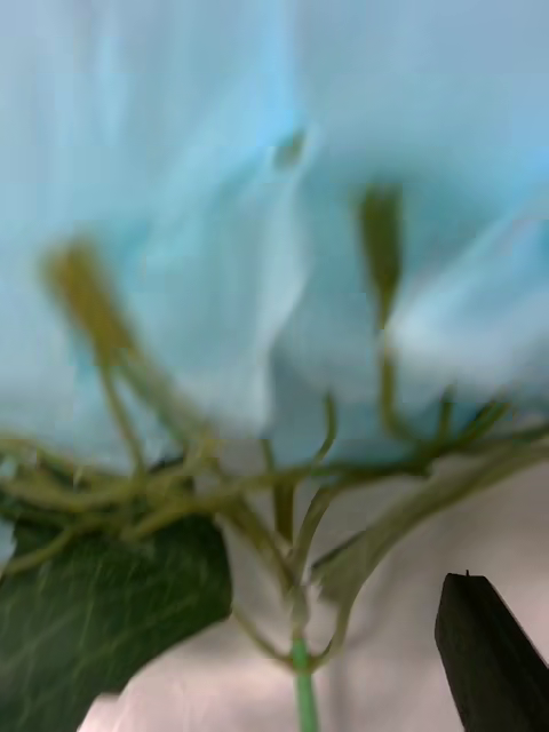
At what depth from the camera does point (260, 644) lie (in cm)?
11.0

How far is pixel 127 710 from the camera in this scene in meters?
0.111

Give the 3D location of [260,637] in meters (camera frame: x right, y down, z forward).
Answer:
(-0.003, 0.067, 0.110)

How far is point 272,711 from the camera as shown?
110 millimetres

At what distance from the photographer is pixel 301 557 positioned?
11.0cm

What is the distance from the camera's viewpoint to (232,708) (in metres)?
0.110

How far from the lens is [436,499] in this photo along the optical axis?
11.0 centimetres

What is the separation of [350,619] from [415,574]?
20 millimetres

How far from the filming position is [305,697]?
0.103 metres

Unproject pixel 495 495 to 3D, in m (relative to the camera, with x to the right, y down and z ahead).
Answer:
(0.055, 0.032, 0.110)

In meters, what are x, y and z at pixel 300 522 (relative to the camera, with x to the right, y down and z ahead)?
(0.007, 0.039, 0.112)

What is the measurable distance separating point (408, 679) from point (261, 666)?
3.6 centimetres

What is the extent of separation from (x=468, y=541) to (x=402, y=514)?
18 mm

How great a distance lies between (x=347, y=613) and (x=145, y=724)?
5.8 cm

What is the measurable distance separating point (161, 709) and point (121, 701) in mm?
10

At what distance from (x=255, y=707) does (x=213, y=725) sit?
0.012 metres

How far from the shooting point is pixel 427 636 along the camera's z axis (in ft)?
0.359

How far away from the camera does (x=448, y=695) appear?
109 mm
